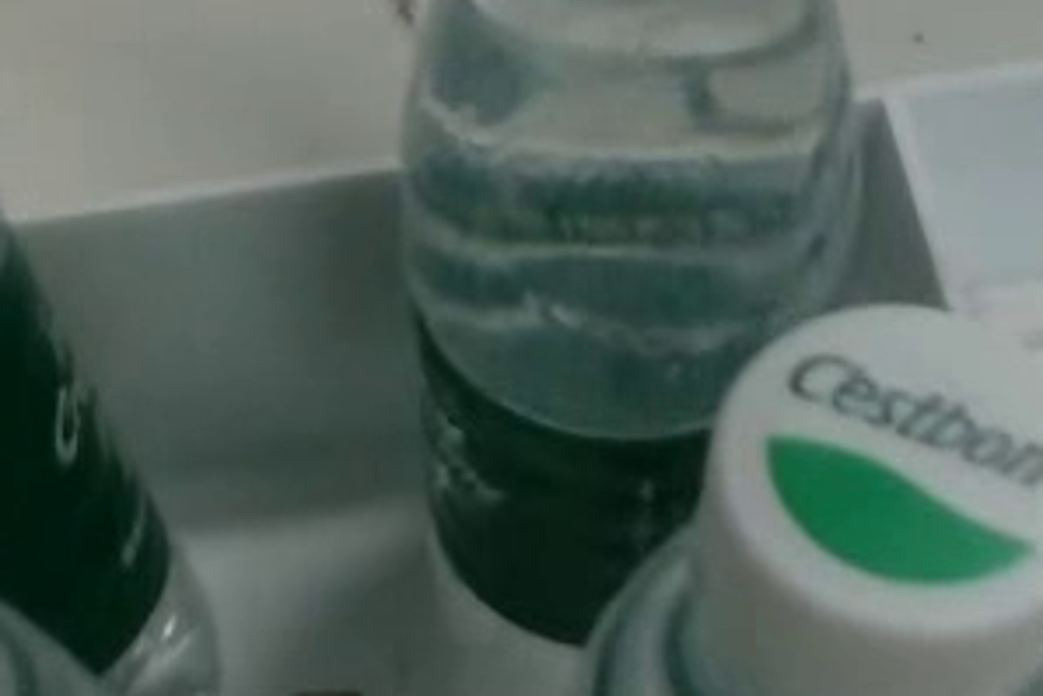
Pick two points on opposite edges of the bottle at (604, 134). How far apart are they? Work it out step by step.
Real size ≈ 5.6 cm
Endpoints: (404, 134), (852, 134)
Size in pixels = 852 - 404 = 448 px
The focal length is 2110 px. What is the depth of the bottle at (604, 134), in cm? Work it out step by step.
Distance from the camera = focal length · real size / size in pixels = 2110 · 5.6 / 448 = 26.4 cm
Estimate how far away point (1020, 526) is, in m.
0.167
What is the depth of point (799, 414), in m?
0.174
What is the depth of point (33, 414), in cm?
29.6
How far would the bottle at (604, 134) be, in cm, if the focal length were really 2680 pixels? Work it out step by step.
Distance from the camera = focal length · real size / size in pixels = 2680 · 5.6 / 448 = 33.5 cm
